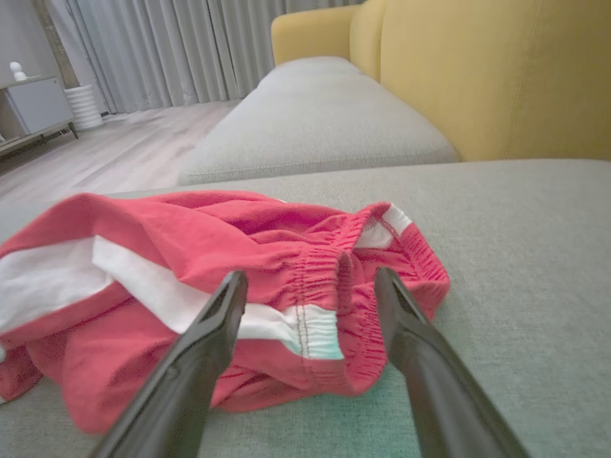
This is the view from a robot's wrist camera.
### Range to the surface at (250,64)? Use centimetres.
347.7 centimetres

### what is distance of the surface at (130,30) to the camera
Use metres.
3.325 metres

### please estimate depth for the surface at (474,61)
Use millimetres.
577 millimetres

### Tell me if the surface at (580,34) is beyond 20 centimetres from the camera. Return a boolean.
True

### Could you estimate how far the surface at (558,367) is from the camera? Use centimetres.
15.1 centimetres

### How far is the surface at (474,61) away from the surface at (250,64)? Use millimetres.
3362 millimetres

